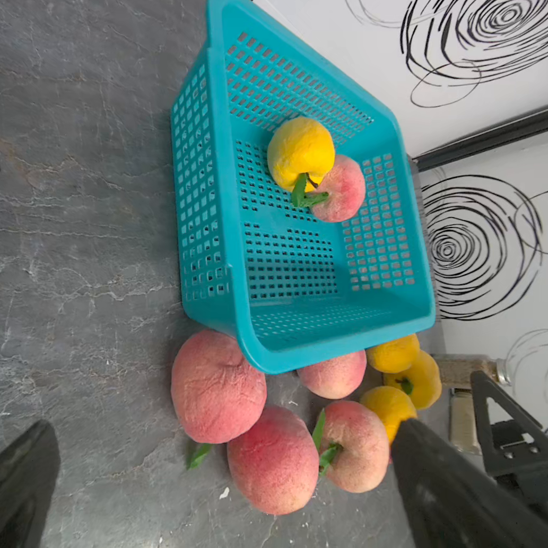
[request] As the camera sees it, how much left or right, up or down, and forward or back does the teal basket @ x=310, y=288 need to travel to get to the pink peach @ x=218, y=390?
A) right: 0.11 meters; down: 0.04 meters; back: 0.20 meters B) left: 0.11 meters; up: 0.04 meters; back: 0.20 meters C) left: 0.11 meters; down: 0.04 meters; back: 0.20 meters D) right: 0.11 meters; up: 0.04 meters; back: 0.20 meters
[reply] C)
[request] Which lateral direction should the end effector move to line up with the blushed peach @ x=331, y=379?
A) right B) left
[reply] A)
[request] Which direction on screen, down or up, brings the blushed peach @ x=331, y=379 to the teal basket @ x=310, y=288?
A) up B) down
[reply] A)
